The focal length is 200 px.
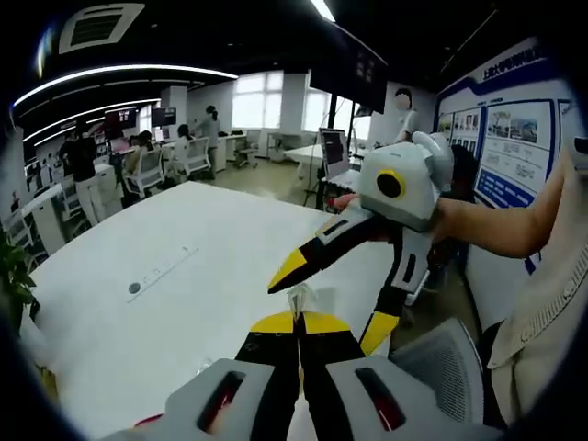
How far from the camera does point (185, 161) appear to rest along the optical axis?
249.9 centimetres

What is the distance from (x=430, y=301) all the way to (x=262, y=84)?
5846 millimetres

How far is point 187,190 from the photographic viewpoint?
96.0 centimetres

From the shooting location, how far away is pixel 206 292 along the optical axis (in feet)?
1.324

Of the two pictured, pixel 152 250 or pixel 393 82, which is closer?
pixel 152 250

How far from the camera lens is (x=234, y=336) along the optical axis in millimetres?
316

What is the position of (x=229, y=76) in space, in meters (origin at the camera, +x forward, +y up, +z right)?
(4.159, 4.091, -1.936)

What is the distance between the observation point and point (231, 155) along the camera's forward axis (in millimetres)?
4497

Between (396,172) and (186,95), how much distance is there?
24.082 feet

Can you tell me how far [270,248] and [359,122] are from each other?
4490 mm

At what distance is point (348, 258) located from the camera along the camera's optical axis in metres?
0.565

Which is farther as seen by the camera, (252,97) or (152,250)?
(252,97)

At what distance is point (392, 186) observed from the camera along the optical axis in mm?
138

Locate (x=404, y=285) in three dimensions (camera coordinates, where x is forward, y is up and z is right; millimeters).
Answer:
(128, -50, 83)

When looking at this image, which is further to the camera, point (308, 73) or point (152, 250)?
point (308, 73)

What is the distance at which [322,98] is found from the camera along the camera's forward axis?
412.5 cm

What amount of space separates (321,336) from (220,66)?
573.8 centimetres

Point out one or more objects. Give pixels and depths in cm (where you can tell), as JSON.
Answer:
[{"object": "long white table", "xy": [184, 276], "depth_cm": 43.4}, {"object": "socket strip", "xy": [162, 274], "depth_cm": 42.3}, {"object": "clear bag", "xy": [296, 298]}]
